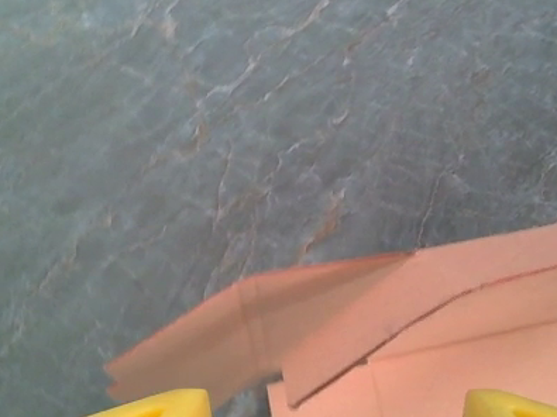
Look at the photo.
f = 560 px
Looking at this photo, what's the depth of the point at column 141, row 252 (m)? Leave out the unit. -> 0.269
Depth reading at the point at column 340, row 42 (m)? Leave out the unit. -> 0.334
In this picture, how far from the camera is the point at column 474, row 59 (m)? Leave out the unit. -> 0.325
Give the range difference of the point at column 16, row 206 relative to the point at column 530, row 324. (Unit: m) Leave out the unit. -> 0.043
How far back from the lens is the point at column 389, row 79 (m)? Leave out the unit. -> 0.318
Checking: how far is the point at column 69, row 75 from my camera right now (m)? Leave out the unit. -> 0.326
